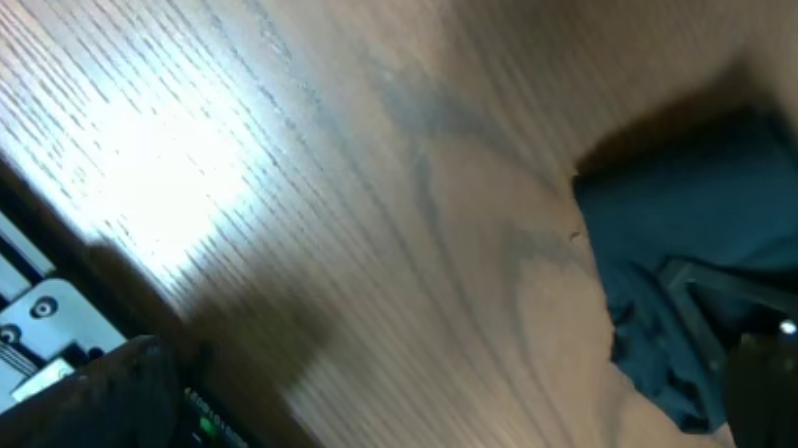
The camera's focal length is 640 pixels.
Measured along the approach axis, the fingertips are short of the dark fabric at <726, 203> by 19.7 centimetres.
The dark fabric at <726, 203> lies to the gripper's right.
